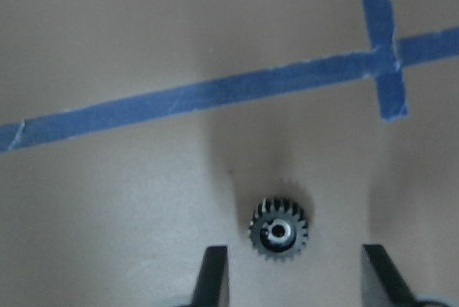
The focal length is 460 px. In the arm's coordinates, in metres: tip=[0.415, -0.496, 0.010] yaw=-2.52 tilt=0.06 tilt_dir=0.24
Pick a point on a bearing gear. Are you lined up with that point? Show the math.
Bearing gear: pixel (278, 231)
Where the gripper would land: (294, 256)
Offset right in the picture ≈ -0.006 m
Offset up in the picture ≈ 0.012 m
Picture right, in the arm's axes = (cos(yaw), sin(yaw)) = (cos(-2.52), sin(-2.52)) = (-0.813, -0.582)
Picture up, in the arm's axes = (-sin(yaw), cos(yaw)) = (0.582, -0.813)
Move = offset right · picture right + offset up · picture up = -0.006 · (-0.813, -0.582) + 0.012 · (0.582, -0.813) = (0.012, -0.006) m
Goal = tip + move = (0.415, -0.496) + (0.012, -0.006) = (0.427, -0.502) m
Length of the move = √(0.012² + (-0.006)²) = 0.013 m
Lined up (within 0.02 m)? 0.013 < 0.02, so yes
